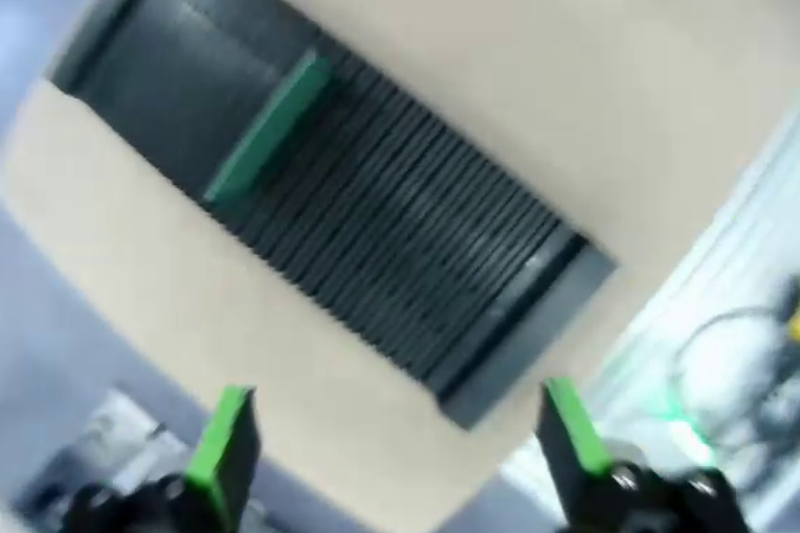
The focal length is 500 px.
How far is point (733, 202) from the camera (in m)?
0.52
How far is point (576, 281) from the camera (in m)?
0.35
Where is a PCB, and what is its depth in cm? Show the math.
Pixel: (266, 134)
Opposite edges: (213, 203), (323, 57)
Apparent size = √((323 - 213)² + (203 - 57)²) = 183 px
True size ≈ 12.8 cm
Distance from the camera = focal length × true size / apparent size = 500 × 12.8 / 183 = 35.0 cm
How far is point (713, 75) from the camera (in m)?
0.36
